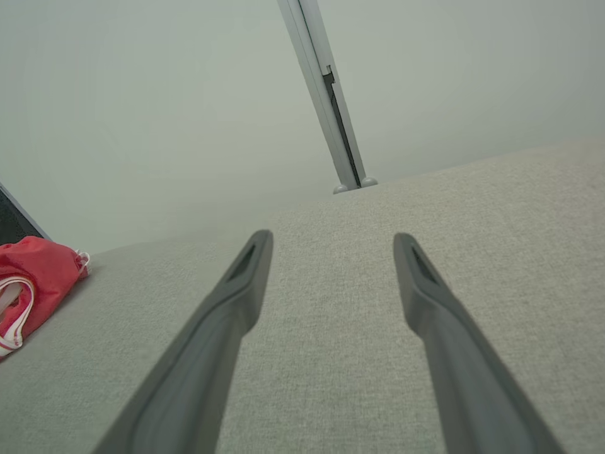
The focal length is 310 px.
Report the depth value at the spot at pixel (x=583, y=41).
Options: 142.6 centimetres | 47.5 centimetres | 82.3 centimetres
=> 47.5 centimetres
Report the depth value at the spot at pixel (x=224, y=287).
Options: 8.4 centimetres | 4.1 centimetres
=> 8.4 centimetres
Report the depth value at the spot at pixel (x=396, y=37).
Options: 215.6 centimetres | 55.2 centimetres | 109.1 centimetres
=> 55.2 centimetres
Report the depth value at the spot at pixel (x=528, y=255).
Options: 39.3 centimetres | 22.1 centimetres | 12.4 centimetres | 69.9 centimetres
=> 22.1 centimetres
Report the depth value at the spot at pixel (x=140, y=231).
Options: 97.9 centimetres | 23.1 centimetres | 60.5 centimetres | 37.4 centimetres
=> 97.9 centimetres
